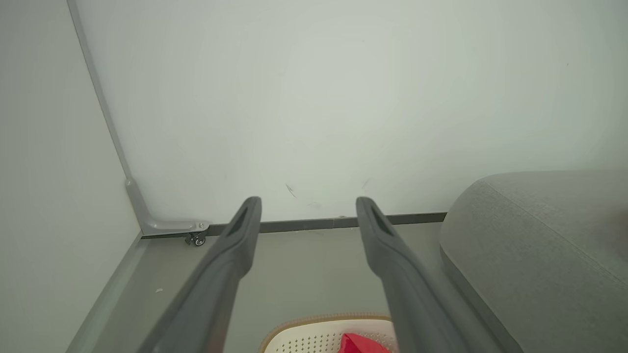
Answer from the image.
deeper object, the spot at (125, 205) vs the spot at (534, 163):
the spot at (534, 163)
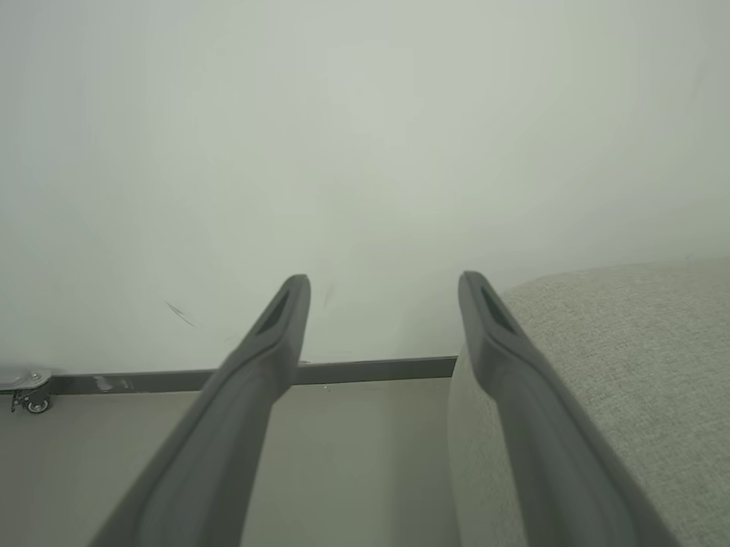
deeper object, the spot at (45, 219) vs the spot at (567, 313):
the spot at (45, 219)
